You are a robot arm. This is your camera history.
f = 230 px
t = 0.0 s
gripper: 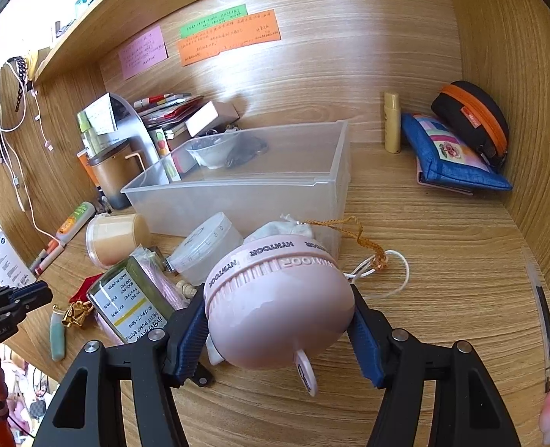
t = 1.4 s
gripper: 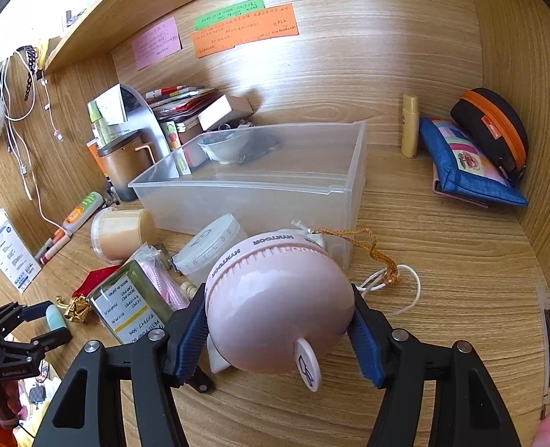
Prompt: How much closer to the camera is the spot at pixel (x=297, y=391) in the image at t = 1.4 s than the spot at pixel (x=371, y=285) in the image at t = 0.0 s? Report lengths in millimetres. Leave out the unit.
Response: 51

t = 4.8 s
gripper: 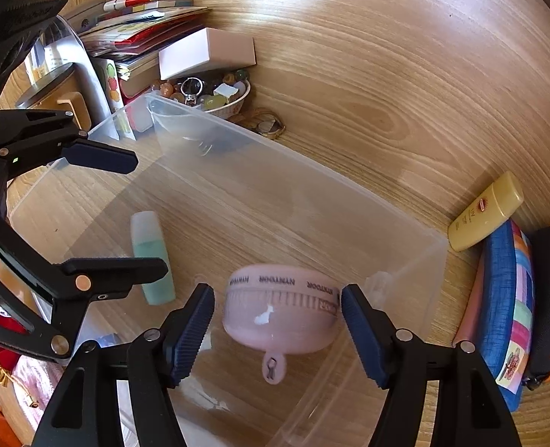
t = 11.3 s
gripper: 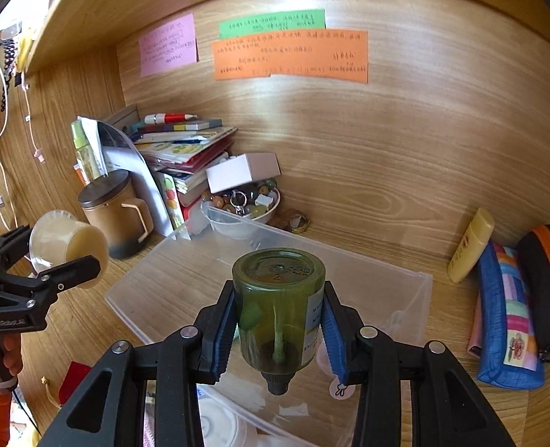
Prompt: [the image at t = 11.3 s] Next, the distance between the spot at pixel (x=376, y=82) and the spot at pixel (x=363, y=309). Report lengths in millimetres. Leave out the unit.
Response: 249

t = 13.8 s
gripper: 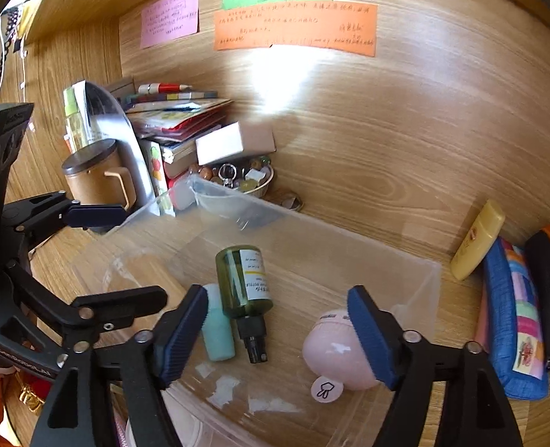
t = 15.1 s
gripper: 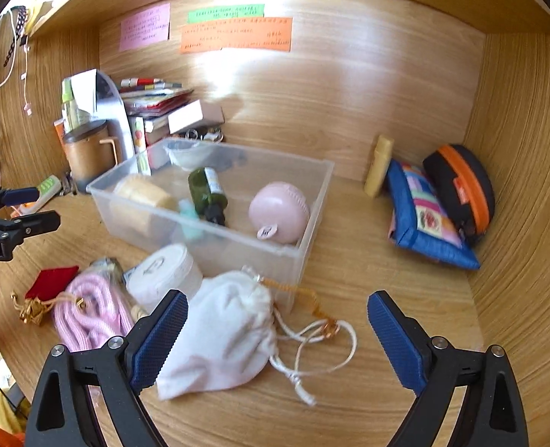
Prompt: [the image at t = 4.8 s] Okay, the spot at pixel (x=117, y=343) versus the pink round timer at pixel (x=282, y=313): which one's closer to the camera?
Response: pink round timer at pixel (x=282, y=313)

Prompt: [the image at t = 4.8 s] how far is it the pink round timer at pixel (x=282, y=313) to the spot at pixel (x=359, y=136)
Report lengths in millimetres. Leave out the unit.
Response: 203

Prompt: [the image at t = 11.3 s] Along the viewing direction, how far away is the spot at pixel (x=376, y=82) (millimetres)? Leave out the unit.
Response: 206

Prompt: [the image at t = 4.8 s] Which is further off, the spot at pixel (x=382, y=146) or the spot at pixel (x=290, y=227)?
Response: spot at pixel (x=382, y=146)

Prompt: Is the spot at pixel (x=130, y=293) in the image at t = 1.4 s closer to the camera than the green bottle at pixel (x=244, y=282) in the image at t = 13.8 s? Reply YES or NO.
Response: YES.

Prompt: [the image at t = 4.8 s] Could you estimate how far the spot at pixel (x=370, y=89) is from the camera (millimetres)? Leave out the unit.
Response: 180

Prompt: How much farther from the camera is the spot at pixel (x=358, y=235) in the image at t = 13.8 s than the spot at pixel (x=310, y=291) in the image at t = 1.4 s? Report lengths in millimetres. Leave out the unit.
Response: 95

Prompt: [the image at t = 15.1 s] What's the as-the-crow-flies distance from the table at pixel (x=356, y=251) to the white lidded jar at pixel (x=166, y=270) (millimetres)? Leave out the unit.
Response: 207

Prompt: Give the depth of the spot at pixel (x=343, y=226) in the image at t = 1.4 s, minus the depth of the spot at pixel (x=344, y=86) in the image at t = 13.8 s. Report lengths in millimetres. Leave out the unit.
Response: -55

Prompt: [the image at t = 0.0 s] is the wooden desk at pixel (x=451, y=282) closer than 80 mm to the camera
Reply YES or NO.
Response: NO.

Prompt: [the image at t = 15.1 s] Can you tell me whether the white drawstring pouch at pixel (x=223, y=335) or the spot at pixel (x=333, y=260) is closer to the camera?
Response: white drawstring pouch at pixel (x=223, y=335)

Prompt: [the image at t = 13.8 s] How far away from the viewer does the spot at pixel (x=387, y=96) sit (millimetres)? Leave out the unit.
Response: 202

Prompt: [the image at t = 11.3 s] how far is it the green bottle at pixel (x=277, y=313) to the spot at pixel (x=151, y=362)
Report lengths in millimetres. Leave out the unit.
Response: 51

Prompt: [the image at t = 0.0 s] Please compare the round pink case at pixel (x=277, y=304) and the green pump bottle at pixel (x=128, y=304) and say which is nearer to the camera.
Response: round pink case

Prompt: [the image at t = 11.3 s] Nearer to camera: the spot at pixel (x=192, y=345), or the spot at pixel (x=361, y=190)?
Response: spot at pixel (x=192, y=345)

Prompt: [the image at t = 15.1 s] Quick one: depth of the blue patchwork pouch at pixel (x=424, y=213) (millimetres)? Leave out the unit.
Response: 230

